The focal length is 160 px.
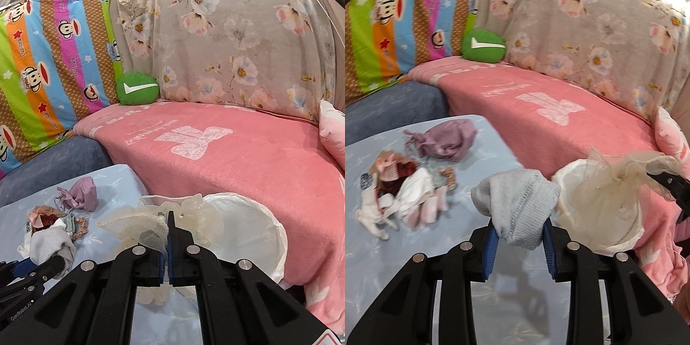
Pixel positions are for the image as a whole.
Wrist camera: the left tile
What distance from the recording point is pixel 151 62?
1.083m

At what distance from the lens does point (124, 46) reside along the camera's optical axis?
3.283ft

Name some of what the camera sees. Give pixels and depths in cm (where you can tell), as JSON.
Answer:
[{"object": "mesh fabric", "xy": [155, 225]}, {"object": "white-lined bin", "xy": [250, 231], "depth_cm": 36.8}]

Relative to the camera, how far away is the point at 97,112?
3.603ft

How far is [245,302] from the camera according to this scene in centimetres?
4.8

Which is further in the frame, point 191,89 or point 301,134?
point 191,89

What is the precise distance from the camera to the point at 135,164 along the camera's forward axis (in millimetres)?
616

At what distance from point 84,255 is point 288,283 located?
0.552m

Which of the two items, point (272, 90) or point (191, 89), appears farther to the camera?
point (191, 89)

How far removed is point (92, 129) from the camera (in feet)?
2.834

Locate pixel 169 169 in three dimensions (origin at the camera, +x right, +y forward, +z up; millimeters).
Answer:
(-9, 491, 11)

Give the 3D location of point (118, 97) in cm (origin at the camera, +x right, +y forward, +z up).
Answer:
(-43.9, 121.2, 62.8)

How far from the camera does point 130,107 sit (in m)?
1.117

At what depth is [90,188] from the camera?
13.33 inches

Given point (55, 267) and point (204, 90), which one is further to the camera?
point (204, 90)

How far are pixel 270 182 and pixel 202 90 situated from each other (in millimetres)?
852

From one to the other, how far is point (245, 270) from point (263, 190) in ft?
1.080

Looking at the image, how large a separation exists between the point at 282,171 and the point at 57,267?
0.509 metres
